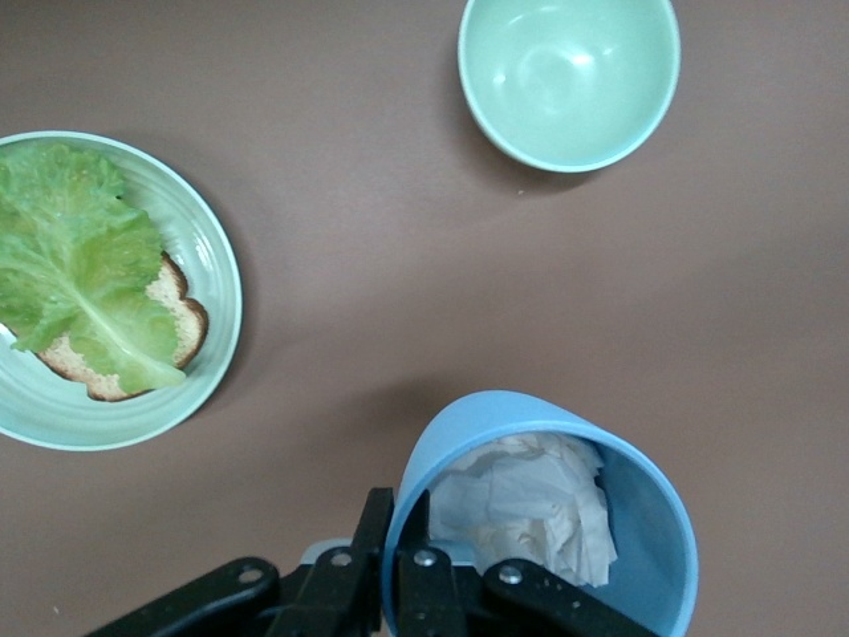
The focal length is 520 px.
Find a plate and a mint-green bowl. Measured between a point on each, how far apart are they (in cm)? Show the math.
Plate: at (48, 410), depth ≈ 33.6 cm
Mint-green bowl: at (567, 80), depth ≈ 34.3 cm
Offset in the image plane ≈ 40.8 cm
Depth offset = 34.3 - 33.6 = 0.7 cm
Total distance = √(offset in the image plane² + depth offset²) = √(40.8² + 0.7²) = 40.8 cm
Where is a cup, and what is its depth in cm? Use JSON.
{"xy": [653, 584], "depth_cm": 14.8}
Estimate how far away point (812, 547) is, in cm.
42.9
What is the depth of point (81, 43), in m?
0.32
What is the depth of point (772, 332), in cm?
39.9
